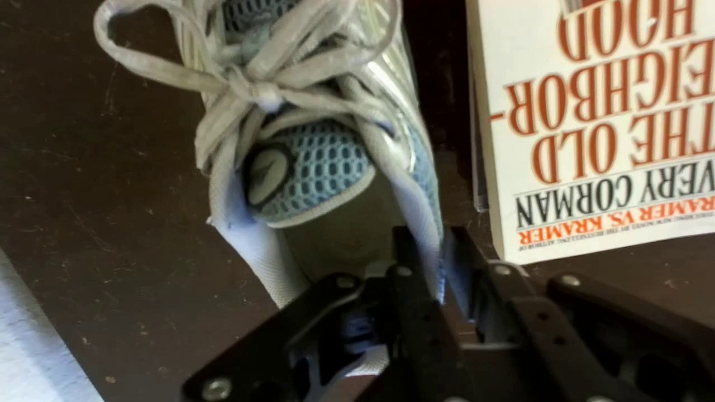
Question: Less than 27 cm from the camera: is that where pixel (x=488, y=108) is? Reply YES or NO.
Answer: YES

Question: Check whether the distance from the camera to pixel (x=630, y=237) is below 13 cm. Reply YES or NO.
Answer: NO

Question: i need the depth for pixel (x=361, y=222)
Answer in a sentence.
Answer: The camera depth at pixel (x=361, y=222) is 19.0 cm.

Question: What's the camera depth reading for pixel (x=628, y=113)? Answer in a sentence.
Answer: The range from the camera to pixel (x=628, y=113) is 16.5 cm.

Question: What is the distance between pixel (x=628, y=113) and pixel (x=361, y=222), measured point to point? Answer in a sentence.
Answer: A string stretched from pixel (x=628, y=113) to pixel (x=361, y=222) would measure 12.0 cm.

